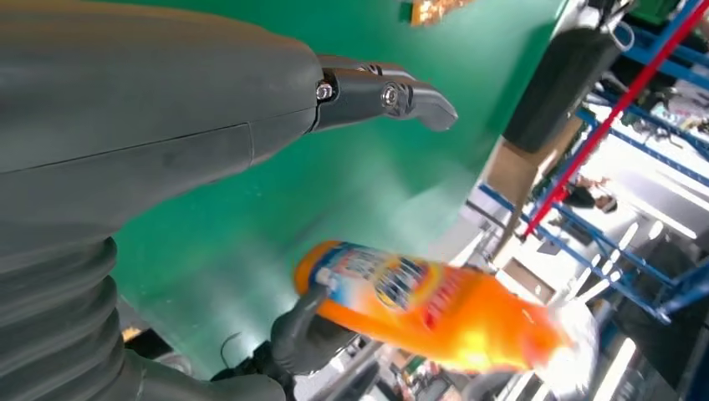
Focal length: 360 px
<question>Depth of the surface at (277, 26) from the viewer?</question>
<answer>27.0 cm</answer>
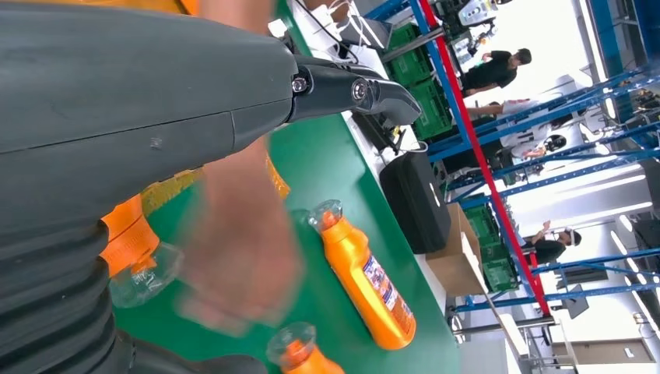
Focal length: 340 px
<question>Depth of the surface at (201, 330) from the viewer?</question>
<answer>36.5 cm</answer>
